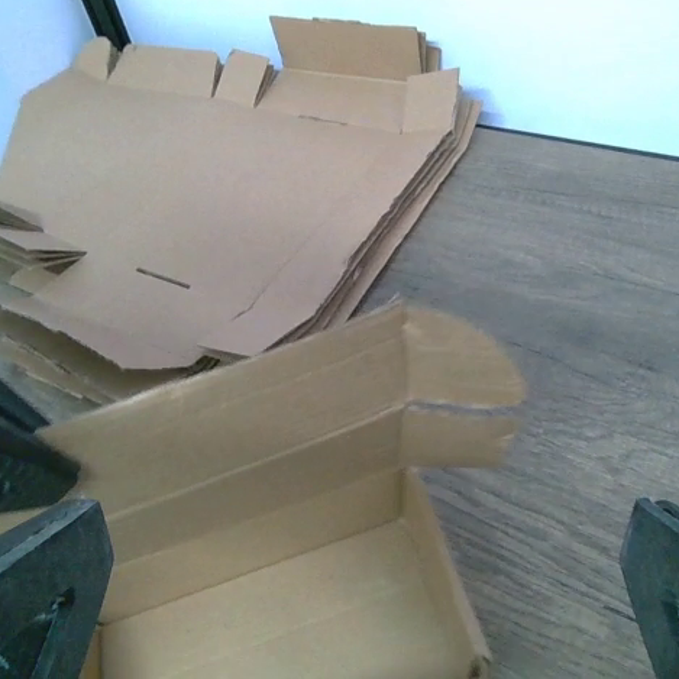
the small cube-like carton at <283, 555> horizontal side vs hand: left
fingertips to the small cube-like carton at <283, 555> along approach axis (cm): 14.0
